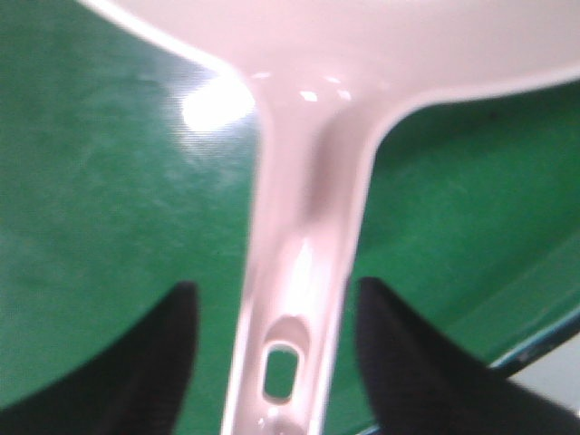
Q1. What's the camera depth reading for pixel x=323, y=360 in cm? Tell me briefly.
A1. Pixel x=323, y=360 has a depth from the camera of 19.1 centimetres.

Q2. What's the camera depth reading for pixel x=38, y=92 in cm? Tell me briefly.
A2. Pixel x=38, y=92 has a depth from the camera of 19.7 centimetres.

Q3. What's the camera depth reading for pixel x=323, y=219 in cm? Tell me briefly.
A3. Pixel x=323, y=219 has a depth from the camera of 17.4 centimetres.

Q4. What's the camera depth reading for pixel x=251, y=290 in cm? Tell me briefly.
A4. Pixel x=251, y=290 has a depth from the camera of 23.6 centimetres.

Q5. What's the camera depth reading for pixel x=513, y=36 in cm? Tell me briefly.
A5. Pixel x=513, y=36 has a depth from the camera of 14.5 centimetres.

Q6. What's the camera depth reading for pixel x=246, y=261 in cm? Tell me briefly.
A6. Pixel x=246, y=261 has a depth from the camera of 22.8 centimetres.

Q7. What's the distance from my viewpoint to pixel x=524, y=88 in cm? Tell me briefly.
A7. From where the picture was taken, pixel x=524, y=88 is about 15.6 centimetres away.

